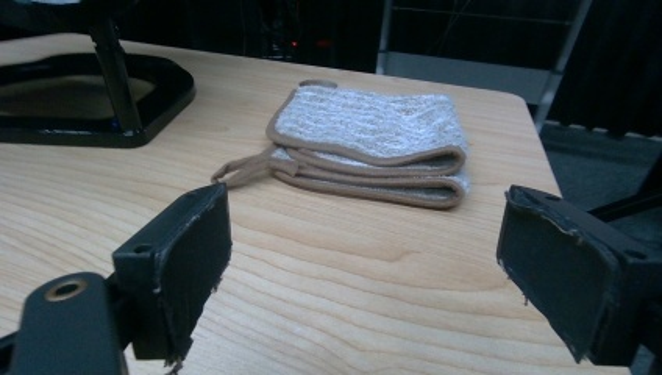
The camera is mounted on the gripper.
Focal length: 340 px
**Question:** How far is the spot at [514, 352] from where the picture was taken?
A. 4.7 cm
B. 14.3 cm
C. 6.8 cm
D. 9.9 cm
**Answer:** B. 14.3 cm

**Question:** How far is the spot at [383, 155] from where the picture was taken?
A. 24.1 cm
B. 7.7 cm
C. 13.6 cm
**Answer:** A. 24.1 cm

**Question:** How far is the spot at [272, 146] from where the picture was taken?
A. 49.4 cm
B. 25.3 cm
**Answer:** B. 25.3 cm

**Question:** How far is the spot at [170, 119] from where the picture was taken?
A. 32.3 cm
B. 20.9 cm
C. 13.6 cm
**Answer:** A. 32.3 cm

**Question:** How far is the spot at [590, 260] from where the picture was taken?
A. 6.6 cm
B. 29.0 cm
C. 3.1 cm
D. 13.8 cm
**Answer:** A. 6.6 cm

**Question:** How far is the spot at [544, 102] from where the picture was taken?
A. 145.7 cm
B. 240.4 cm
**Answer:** A. 145.7 cm

